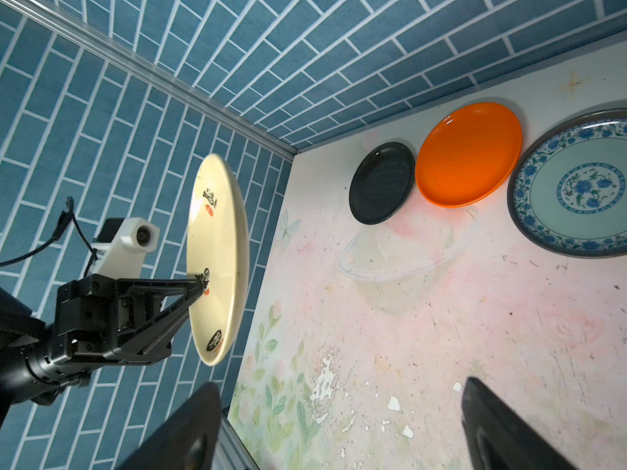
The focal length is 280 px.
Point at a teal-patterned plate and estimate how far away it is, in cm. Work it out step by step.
Pixel: (606, 187)
Opposite edges: (606, 110), (606, 256)
Apparent span = 256 - 110 = 146 px
Actual span ≈ 14.7 cm
Distance = focal length × actual span / apparent span = 280 × 14.7 / 146 = 28.2 cm
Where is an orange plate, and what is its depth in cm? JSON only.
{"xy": [470, 151], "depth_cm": 40.7}
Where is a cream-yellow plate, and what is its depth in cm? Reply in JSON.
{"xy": [219, 252], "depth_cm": 23.7}
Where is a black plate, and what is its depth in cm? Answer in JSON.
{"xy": [382, 180], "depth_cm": 51.8}
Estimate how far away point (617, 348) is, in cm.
25.4
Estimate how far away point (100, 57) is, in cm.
58.9
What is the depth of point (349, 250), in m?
0.551
